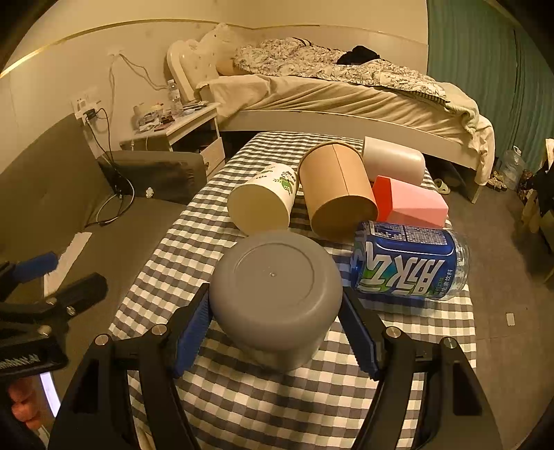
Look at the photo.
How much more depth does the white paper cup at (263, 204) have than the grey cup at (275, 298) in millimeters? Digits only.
121
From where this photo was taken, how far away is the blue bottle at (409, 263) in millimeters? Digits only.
142
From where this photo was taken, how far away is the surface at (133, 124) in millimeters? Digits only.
890
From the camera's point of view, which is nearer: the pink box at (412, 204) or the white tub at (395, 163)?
pink box
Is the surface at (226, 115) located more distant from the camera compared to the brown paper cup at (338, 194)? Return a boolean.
true
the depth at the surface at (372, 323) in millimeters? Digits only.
81
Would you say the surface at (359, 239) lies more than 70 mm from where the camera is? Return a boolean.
true
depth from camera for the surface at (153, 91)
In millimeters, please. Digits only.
937
